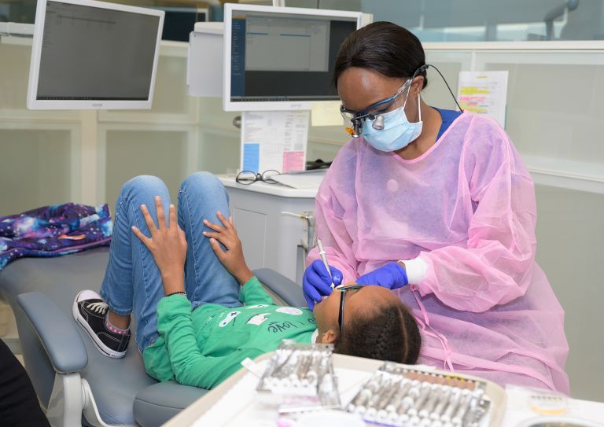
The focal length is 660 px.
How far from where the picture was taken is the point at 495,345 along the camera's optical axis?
1371mm

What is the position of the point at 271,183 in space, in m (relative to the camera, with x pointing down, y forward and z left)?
(-0.10, 2.20, 0.10)

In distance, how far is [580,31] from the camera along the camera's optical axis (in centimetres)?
203

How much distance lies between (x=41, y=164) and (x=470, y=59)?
2.04m

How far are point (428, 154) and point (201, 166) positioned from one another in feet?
7.71

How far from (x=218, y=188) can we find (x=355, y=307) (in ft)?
2.07

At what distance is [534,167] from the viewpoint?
2.05 meters

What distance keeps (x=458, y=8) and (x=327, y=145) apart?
78 cm

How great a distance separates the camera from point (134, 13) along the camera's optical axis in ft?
7.89

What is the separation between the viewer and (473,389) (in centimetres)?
76

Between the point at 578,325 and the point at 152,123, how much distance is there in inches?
92.8

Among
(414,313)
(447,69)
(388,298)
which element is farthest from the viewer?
(447,69)

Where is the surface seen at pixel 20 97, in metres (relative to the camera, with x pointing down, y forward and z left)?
(-0.53, 2.98, 1.28)

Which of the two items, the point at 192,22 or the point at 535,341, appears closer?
the point at 535,341

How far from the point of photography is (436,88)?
7.48 ft

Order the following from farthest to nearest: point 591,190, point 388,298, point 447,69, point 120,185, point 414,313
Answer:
point 120,185 > point 447,69 > point 591,190 > point 414,313 > point 388,298

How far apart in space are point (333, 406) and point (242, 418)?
4.0 inches

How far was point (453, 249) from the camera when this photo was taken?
1.36 meters

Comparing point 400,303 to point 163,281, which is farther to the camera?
point 163,281

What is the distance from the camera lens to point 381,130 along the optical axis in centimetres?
143

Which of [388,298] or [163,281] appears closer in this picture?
[388,298]

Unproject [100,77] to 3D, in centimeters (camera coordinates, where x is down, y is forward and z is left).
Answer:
(-49, 239, 73)

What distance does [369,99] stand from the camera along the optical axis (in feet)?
4.57
